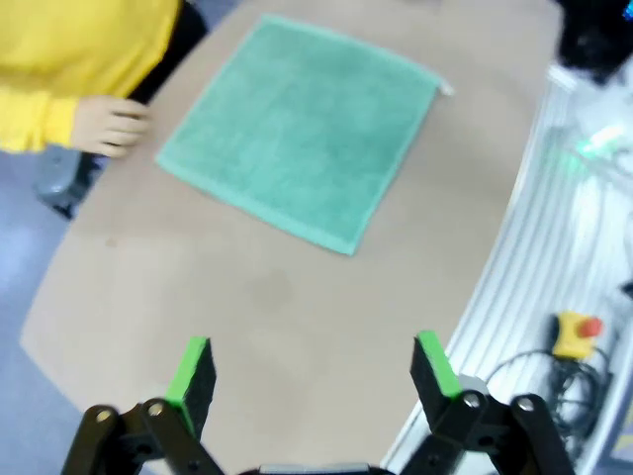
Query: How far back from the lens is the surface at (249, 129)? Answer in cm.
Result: 51.5 centimetres
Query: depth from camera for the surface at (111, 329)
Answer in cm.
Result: 46.0 centimetres
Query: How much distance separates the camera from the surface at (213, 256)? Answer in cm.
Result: 47.5 centimetres
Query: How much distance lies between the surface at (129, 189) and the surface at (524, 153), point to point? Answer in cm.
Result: 62.5 centimetres
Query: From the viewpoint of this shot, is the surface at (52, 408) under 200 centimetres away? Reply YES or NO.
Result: YES
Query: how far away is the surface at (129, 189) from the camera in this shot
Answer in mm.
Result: 507 millimetres
